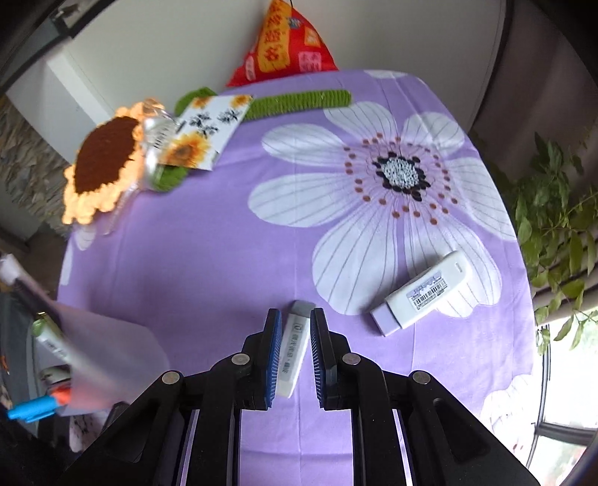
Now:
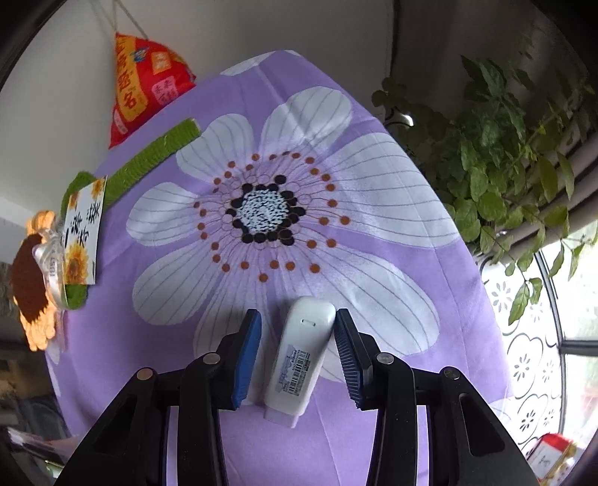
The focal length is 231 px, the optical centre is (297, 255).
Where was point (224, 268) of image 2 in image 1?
[365, 198]
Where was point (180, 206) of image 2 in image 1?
[327, 145]
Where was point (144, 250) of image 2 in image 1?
[280, 163]
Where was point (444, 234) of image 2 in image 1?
[509, 234]
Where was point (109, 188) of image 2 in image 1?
[253, 106]
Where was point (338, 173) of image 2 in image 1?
[452, 172]
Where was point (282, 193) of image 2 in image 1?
[416, 168]
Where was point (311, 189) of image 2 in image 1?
[435, 174]
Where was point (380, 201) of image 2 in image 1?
[475, 199]
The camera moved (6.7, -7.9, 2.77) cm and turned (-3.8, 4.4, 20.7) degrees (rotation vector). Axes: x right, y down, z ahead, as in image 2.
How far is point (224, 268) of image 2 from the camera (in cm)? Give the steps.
Same point in image 1: (365, 198)
Lens distortion: small
Without the rotation = (365, 198) rotated by (3.8, -4.4, -20.7) degrees = (321, 165)
Shift in y = 165 - 268 = -103 px
Pixels from centre = 165 - 255 = -90 px
Depth = (focal length * move down - pixels from centre * move ahead) / shift = (231 * (-7.9) - (-90) * 2.77) / (-103) = (-1824.9 - (-249.3)) / (-103) = -1575.6 / (-103) = 15.3 cm
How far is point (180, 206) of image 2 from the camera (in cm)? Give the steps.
Same point in image 1: (327, 145)
Lens distortion: too large to triangulate
Depth: about 16.4 cm
